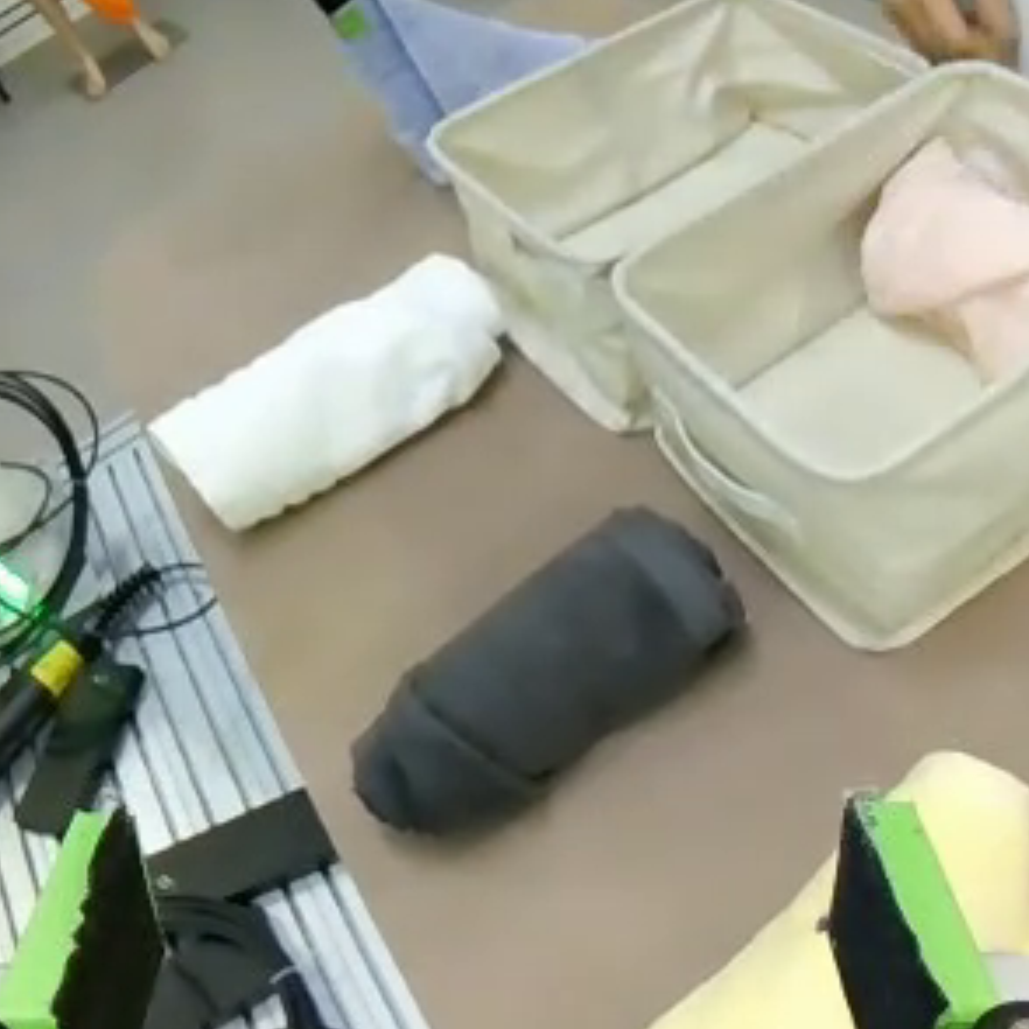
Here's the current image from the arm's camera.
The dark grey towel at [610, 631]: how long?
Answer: 20.9 cm.
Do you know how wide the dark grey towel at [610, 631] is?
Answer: 8.4 cm.
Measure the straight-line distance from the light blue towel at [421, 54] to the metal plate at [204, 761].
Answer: 57.5 cm.
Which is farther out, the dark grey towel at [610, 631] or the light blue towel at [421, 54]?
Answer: The light blue towel.
